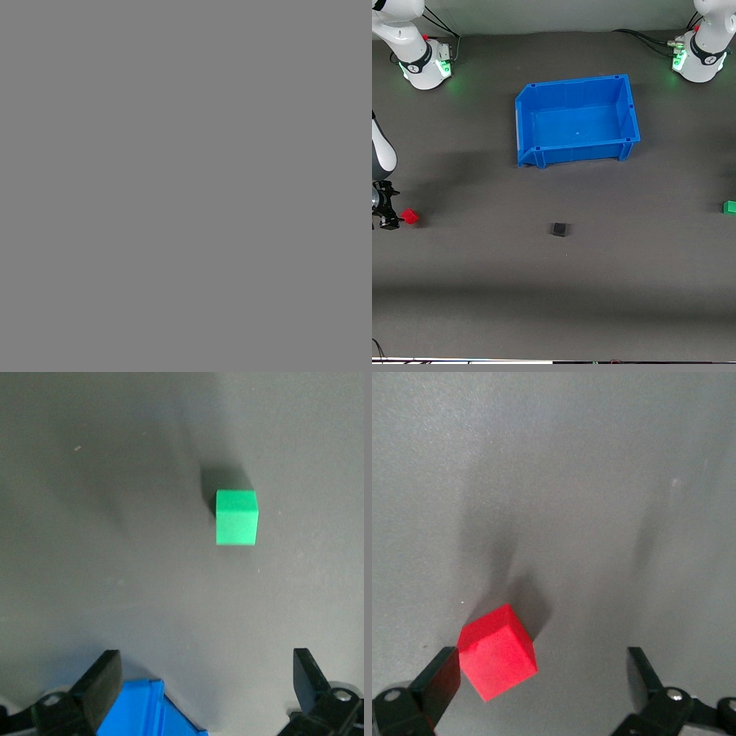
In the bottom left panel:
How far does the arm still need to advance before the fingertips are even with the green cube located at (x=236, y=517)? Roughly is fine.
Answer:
8 centimetres.
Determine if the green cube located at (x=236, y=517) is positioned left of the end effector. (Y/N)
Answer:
N.
